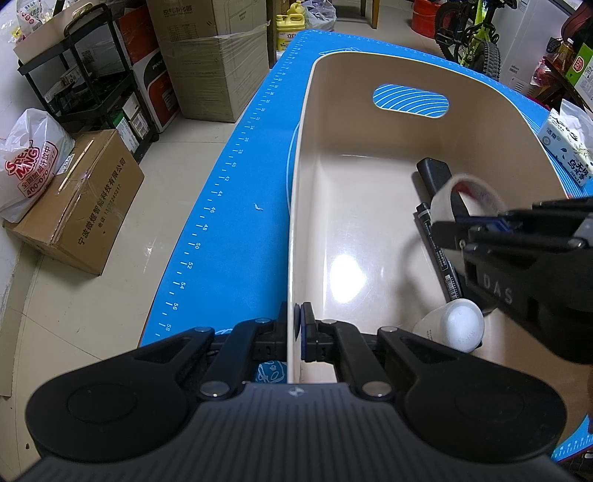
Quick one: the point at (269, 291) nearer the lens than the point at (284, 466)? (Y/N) N
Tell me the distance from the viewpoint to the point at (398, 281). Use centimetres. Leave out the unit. 22.7
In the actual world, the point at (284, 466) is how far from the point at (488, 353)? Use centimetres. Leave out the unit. 24.3
